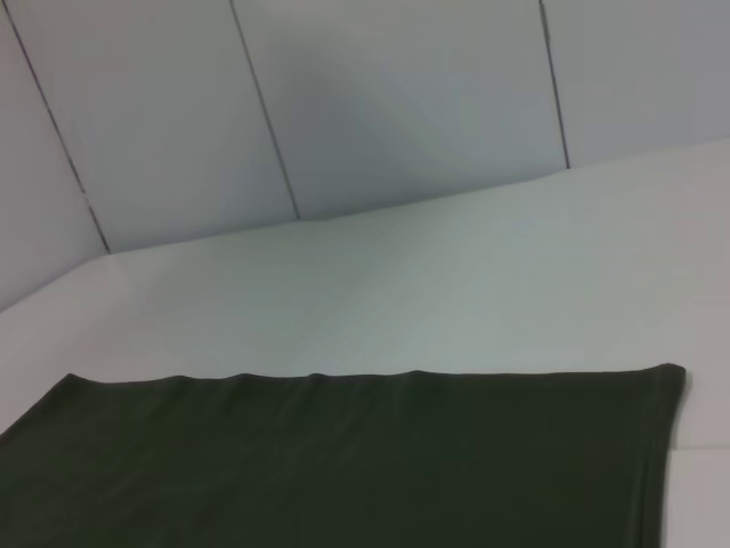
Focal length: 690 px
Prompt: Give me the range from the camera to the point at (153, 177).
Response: 111.8 centimeters

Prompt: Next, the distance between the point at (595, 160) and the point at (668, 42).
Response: 15.8 centimeters

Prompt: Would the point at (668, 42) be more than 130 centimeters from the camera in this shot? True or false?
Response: False

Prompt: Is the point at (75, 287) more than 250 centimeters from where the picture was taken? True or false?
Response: False

